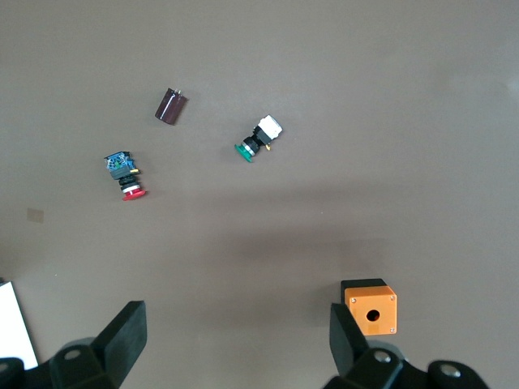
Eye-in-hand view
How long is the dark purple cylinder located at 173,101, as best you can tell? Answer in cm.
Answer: 5.4
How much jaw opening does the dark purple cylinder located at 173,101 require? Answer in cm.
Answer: 3.2
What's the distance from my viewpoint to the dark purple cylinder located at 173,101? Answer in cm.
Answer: 49.8
